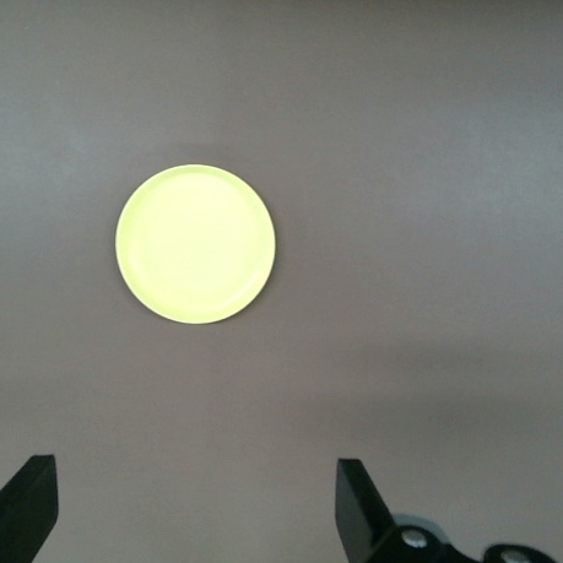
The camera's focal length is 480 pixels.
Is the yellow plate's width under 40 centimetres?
yes

